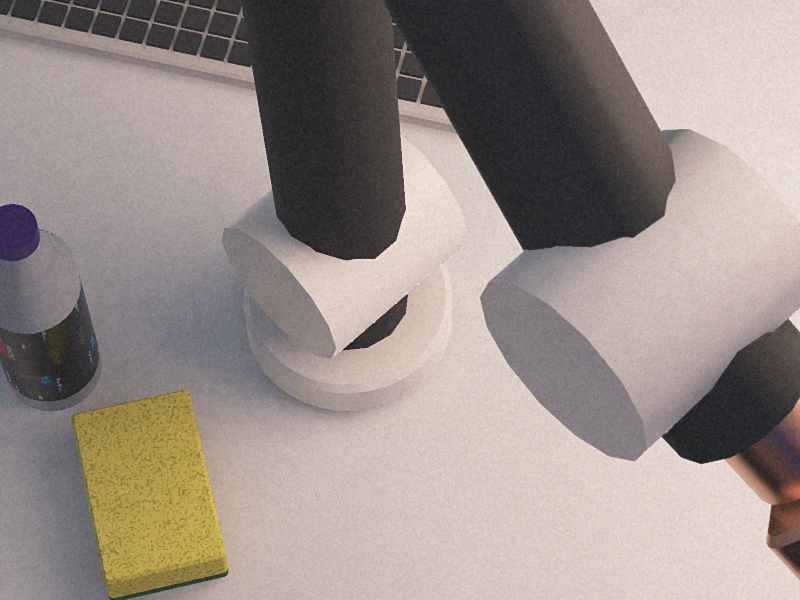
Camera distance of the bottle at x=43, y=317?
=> 144 cm
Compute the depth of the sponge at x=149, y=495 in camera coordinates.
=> 149 cm
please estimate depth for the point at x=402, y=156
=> 145 cm
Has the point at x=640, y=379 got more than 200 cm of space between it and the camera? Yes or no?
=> no
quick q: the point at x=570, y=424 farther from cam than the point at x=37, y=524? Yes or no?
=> no
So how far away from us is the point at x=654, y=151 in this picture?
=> 104 cm
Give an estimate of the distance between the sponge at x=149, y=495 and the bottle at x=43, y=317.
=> 13 cm
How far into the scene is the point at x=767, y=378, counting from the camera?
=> 106 cm
